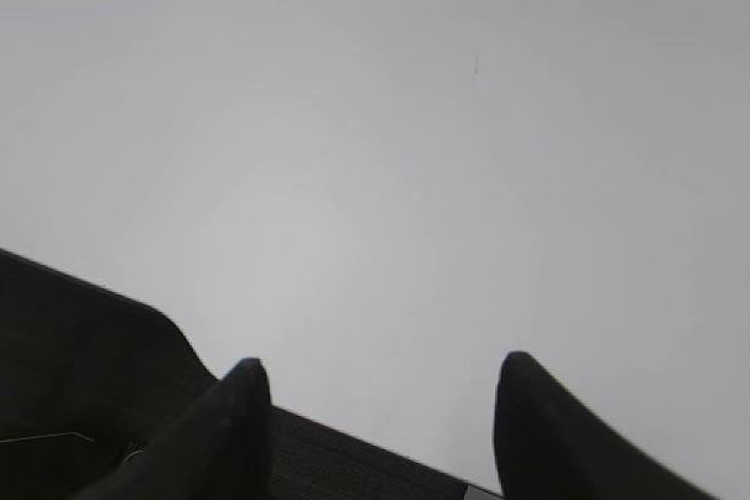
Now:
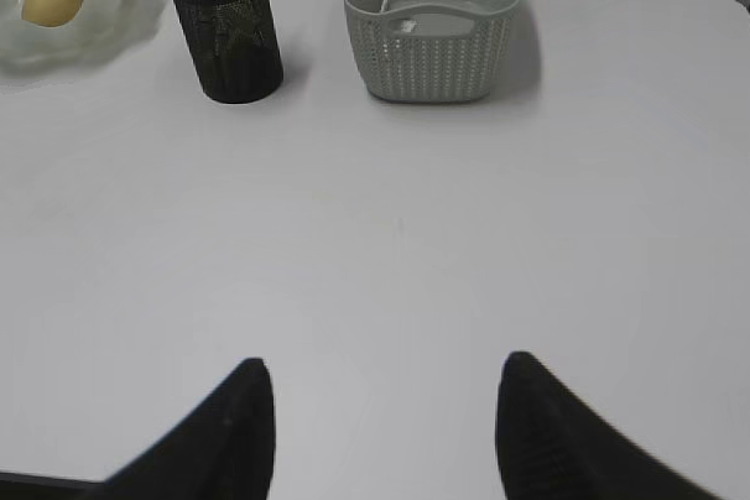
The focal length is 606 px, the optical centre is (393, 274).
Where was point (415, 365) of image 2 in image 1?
[446, 246]
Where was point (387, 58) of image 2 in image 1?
out of view
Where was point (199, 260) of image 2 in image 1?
[234, 51]
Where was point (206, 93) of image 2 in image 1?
out of view
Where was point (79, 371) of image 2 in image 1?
[80, 150]
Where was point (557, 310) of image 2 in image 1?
[624, 225]
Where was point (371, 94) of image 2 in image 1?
out of view
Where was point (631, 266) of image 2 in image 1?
[728, 196]
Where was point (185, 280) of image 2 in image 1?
[212, 71]
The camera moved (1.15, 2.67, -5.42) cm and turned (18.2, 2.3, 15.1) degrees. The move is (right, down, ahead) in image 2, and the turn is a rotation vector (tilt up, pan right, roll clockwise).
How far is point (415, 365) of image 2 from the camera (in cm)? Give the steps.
Match in image 1: (446, 246)
Lens distortion: small
With the camera's turn undone = (446, 246) rotated by (-18.2, -2.3, -15.1) degrees = (440, 430)
Disparity in y = 430 - 365 = 65 px
Pixels from centre = 430 - 274 = 156 px
Depth = (focal length * move down - pixels from centre * move ahead) / disparity = (606 * 2.67 - 156 * (-5.42)) / 65 = (1618.02 - (-845.52)) / 65 = 2463.54 / 65 = 37.9 cm
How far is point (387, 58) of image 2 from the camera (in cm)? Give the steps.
Match in image 1: out of view, so can't triangulate
Depth by eye ~ 49.6 cm
